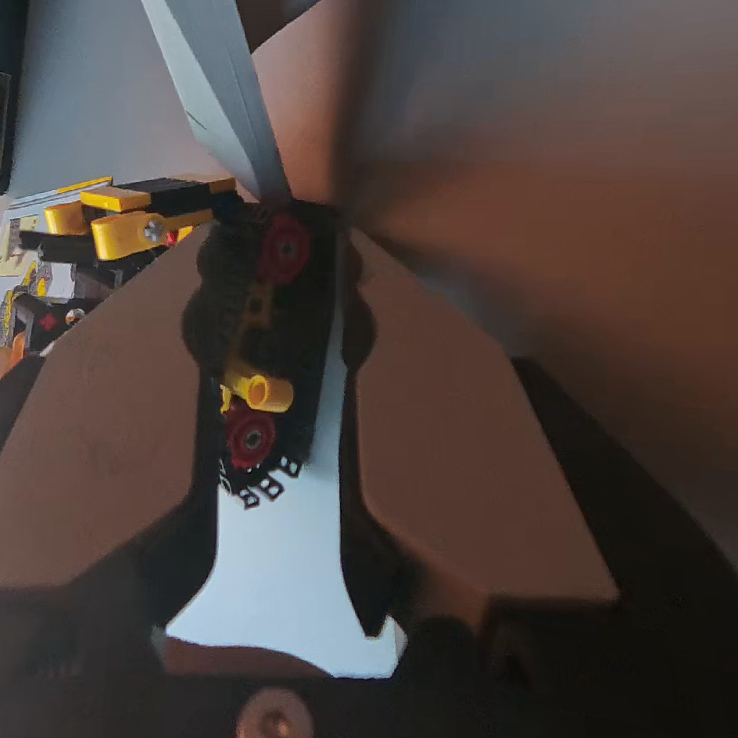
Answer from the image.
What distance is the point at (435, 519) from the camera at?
7.5 centimetres.
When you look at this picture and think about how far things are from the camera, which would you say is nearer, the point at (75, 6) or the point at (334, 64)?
The point at (334, 64) is closer.
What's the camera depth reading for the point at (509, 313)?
I'd say 13.0 centimetres.
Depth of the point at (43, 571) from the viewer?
Estimated at 6.4 centimetres.
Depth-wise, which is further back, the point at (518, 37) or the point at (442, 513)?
The point at (518, 37) is more distant.
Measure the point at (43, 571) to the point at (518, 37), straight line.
Best guess: 12.4 centimetres.
